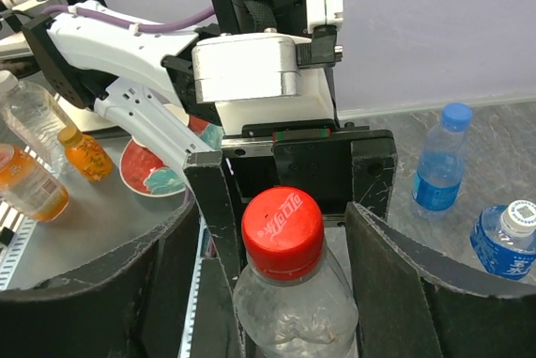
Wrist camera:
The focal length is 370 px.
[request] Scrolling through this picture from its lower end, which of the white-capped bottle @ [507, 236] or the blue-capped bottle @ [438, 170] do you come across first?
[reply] the white-capped bottle
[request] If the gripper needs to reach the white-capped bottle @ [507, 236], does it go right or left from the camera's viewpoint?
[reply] right
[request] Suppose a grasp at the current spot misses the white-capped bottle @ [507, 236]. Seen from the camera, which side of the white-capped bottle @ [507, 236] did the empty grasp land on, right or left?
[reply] left
